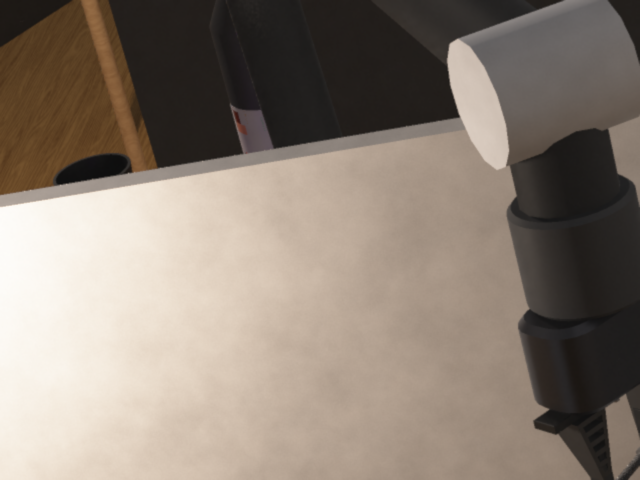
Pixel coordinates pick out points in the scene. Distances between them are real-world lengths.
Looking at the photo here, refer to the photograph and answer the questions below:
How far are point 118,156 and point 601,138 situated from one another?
101.7cm

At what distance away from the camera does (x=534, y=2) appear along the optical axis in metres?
2.372

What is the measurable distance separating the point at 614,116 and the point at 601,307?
107 millimetres

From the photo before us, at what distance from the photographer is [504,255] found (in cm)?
135.2

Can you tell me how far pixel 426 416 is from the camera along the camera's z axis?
55.72 inches

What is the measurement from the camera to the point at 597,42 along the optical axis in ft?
3.642

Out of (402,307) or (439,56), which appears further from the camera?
(402,307)

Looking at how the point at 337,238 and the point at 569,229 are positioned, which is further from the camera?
the point at 337,238

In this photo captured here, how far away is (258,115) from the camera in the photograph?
1966 millimetres

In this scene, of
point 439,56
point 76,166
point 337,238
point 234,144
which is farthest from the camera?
point 234,144

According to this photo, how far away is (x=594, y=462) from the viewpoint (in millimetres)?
1202

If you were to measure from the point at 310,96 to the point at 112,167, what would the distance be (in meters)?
0.461

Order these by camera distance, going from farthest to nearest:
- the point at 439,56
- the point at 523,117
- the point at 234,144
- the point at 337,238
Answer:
the point at 234,144 > the point at 337,238 > the point at 439,56 > the point at 523,117

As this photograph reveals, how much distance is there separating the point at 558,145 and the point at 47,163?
9.945 feet

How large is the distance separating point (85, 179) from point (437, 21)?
95.7cm

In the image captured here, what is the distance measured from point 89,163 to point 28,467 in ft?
2.217

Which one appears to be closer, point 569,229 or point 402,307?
point 569,229

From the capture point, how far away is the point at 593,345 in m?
1.159

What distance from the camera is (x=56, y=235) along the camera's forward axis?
4.525 ft

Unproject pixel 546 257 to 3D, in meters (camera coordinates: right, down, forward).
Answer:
(0.125, 0.010, 1.148)

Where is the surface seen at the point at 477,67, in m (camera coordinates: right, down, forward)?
(0.084, -0.092, 1.109)

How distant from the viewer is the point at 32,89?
14.669ft

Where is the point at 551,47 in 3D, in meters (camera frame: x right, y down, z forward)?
(0.123, -0.102, 1.106)
